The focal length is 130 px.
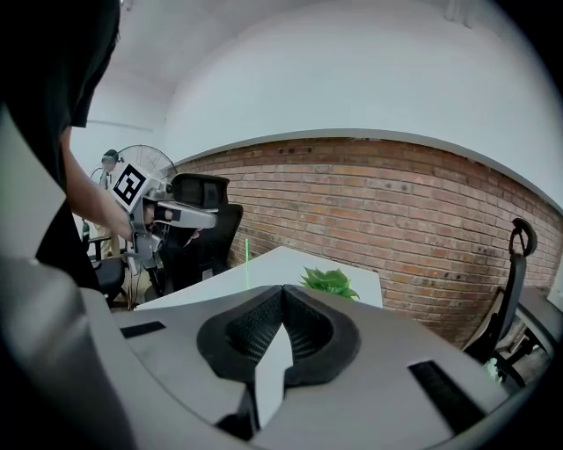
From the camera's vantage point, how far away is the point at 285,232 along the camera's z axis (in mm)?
884

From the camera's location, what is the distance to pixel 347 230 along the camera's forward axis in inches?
27.46

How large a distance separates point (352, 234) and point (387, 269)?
0.953ft

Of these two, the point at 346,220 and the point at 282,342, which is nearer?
the point at 282,342

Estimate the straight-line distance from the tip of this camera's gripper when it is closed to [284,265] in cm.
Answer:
56.2

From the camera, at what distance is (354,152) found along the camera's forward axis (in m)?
0.624

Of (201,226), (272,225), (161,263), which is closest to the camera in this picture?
(201,226)

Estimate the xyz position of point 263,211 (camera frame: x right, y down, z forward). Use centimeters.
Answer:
(-13.6, -7.9, 95.0)

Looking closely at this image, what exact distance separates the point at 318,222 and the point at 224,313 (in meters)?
0.753

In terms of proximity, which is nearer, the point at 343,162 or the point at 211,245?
the point at 343,162

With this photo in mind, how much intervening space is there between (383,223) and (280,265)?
580 millimetres

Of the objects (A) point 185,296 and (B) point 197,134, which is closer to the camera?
(A) point 185,296

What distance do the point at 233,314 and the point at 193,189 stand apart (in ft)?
2.219

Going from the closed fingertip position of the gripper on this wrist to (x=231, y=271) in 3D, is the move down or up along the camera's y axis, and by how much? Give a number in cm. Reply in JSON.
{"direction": "down", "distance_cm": 16.1}

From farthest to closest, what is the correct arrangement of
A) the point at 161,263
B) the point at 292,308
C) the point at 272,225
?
the point at 272,225 → the point at 161,263 → the point at 292,308

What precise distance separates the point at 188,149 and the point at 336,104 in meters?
1.463

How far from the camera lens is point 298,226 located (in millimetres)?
833

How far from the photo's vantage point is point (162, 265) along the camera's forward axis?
0.540 m

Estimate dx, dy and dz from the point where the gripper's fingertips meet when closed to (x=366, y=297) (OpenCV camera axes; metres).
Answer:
(0.329, 0.236, 0.314)

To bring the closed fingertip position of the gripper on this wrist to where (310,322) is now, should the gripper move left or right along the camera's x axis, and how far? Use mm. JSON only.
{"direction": "right", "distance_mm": 25}

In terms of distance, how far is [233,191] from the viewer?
1.077m

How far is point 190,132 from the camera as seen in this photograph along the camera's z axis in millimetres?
1126

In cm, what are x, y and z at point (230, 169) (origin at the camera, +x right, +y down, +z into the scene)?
(-44.6, -46.3, 106.9)

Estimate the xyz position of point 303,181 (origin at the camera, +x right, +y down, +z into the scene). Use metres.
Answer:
(0.127, -0.250, 0.786)

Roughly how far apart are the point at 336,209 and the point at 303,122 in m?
0.504

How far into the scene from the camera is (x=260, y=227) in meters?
0.978

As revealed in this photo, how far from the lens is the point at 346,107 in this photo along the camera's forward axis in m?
0.485
